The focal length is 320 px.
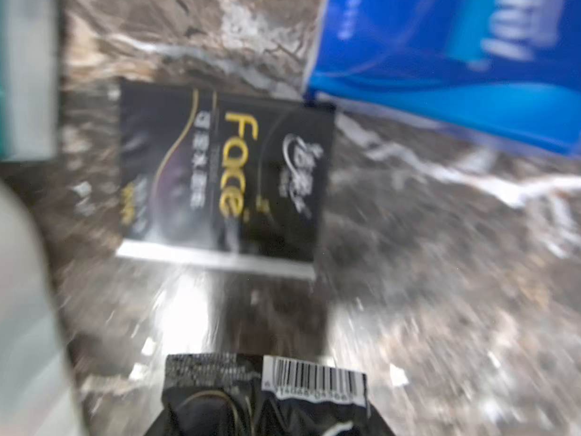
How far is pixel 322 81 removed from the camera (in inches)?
3.31

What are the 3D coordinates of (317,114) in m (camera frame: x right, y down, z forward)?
(0.007, -0.027, 0.092)

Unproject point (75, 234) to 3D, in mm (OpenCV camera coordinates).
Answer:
(-84, 6, 117)

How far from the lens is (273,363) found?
73 mm

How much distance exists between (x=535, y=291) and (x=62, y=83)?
187 millimetres

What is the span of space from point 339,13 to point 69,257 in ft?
0.402

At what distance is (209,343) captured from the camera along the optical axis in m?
0.128

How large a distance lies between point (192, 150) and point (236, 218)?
2.3cm

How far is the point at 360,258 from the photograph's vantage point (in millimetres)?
123

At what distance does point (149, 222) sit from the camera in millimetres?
94

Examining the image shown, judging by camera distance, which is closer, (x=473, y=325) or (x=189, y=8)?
(x=189, y=8)

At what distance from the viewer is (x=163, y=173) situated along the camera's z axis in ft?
0.300

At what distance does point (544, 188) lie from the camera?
12.0cm

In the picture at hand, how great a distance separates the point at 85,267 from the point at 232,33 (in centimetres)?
9.9

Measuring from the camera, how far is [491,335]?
132 millimetres

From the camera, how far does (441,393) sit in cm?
13.7

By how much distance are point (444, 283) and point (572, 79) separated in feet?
0.228

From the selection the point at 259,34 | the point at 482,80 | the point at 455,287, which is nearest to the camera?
the point at 482,80

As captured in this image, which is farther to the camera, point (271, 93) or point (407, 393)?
point (407, 393)

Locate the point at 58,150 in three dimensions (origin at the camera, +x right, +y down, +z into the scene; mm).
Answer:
(-85, -23, 110)

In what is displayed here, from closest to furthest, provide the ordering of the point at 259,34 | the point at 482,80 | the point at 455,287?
the point at 482,80
the point at 259,34
the point at 455,287

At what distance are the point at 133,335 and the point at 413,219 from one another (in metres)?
0.120
